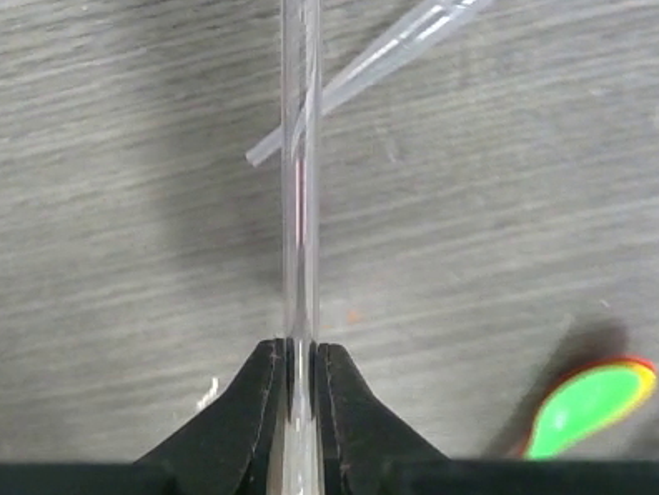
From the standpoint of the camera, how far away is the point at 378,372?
17.7cm

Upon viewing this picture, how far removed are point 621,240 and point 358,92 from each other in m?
0.074

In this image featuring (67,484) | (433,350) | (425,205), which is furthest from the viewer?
(433,350)

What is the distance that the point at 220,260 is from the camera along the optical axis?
15.8cm

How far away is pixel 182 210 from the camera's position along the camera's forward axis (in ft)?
0.496

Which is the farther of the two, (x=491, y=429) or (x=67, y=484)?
(x=491, y=429)

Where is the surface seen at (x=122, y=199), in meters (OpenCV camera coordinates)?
(-0.048, -0.011, 0.149)

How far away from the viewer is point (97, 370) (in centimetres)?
17.3

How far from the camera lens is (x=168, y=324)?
6.55 inches

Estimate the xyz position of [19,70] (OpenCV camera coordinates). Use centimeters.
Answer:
(-6.4, -3.6, 13.4)

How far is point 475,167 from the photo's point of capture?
148 mm

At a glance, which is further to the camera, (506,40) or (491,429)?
(491,429)

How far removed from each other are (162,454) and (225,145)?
7.8 centimetres

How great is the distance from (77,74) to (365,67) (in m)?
0.059

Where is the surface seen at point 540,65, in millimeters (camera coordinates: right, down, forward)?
(44, -37, 138)

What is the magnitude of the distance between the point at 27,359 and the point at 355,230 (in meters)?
0.094

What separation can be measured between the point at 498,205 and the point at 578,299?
0.118 feet

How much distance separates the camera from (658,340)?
17.5 centimetres

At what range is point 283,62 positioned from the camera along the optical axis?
0.443 feet

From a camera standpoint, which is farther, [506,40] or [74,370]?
[74,370]

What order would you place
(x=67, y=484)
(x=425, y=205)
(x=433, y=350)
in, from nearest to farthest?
(x=67, y=484) < (x=425, y=205) < (x=433, y=350)

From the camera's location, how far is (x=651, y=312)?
17.0 cm

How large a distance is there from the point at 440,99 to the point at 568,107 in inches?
1.10
